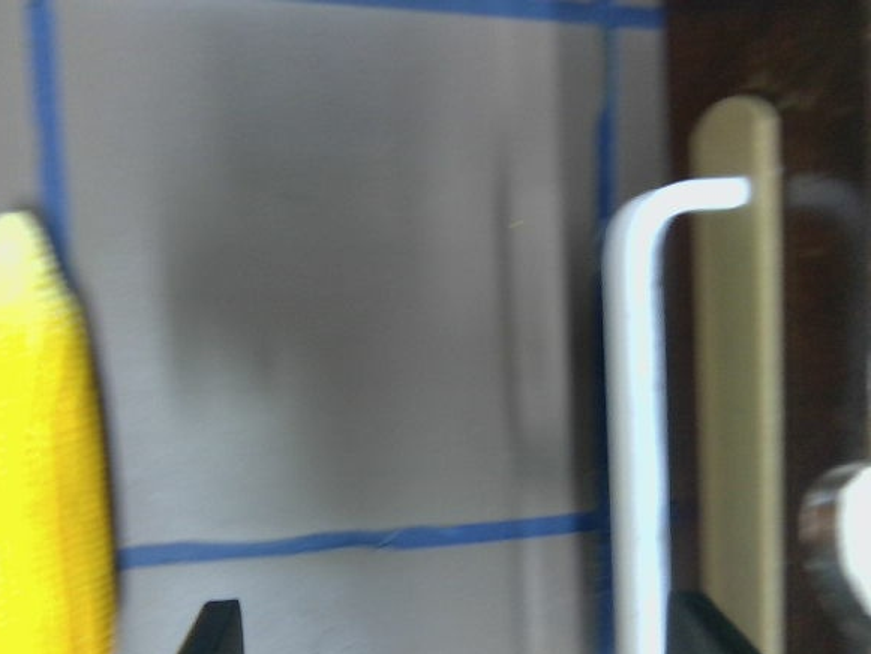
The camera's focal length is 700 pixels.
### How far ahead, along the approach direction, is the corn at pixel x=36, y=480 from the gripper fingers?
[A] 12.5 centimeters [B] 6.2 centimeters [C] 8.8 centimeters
[C] 8.8 centimeters

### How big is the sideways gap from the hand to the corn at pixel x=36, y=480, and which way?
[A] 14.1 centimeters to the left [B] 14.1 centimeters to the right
[A] 14.1 centimeters to the left

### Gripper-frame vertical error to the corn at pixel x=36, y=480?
0.5 centimeters up.

